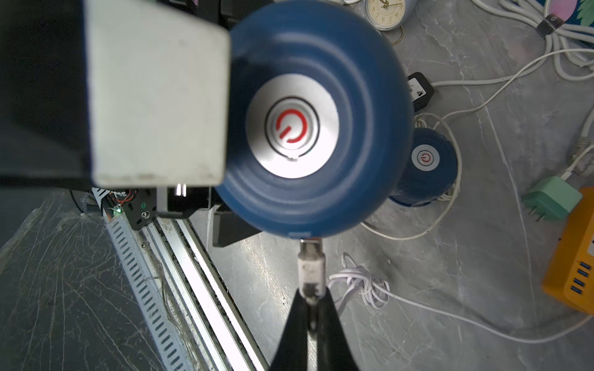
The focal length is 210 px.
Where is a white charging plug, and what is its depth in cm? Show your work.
Position in the image: (310, 266)
Edge pixels: (297, 272), (325, 271)
Span in pixels = √((325 - 297)² + (272 - 271)²) = 28 px
Actual span ≈ 1.1 cm
Distance = focal length · actual span / span in pixels = 210 · 1.1 / 28 = 8.3 cm
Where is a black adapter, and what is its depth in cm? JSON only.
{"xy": [417, 91], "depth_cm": 34.3}
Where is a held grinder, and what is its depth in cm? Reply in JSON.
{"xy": [314, 121], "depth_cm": 6.6}
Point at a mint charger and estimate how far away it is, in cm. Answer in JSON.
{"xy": [551, 198], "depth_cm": 28.2}
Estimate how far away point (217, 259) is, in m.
0.358
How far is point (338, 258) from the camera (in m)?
0.330
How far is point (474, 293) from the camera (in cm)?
29.3
